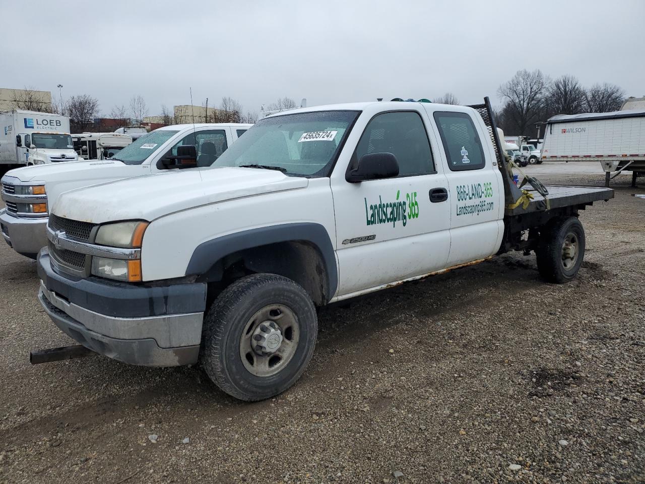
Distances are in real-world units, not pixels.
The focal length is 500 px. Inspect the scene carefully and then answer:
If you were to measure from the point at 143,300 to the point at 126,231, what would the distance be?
1.30 ft

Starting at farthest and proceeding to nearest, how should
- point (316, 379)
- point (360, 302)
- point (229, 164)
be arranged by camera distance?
1. point (360, 302)
2. point (229, 164)
3. point (316, 379)

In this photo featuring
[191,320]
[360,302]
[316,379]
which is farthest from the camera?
[360,302]

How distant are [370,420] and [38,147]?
22686 millimetres

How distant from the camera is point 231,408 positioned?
10.4ft

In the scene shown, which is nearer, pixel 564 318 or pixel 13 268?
pixel 564 318

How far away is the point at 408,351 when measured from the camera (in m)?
3.99

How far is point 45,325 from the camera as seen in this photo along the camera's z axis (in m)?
4.66

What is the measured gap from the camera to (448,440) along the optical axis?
110 inches

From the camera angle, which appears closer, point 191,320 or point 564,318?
point 191,320

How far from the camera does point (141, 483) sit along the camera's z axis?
2496mm

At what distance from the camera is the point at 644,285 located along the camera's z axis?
5.66 metres

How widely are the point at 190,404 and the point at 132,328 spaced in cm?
81

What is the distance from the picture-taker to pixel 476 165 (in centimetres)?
463

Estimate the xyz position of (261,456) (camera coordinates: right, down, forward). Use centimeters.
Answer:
(-33, 115, 269)

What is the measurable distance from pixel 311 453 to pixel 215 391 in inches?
37.9

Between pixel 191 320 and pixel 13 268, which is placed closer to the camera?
pixel 191 320

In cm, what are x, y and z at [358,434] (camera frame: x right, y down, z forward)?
(20, 111, 287)

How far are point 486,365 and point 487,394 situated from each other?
456mm

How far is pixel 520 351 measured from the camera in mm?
3949

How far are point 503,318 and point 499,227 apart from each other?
87 centimetres

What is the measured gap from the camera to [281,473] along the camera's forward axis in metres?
2.55

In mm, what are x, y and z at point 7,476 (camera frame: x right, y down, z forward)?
(-1603, 1193, 2537)
